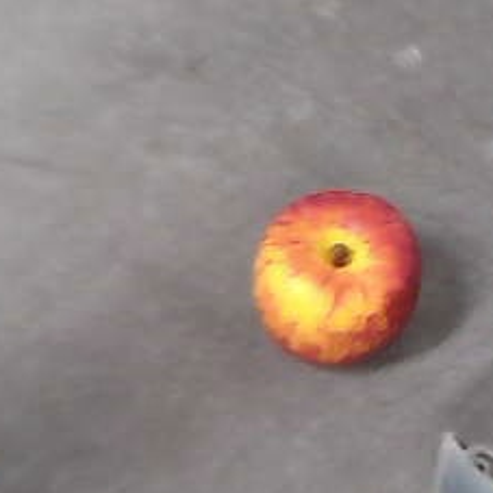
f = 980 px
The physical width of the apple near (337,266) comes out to 7 centimetres.
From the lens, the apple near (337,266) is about 40 centimetres away.
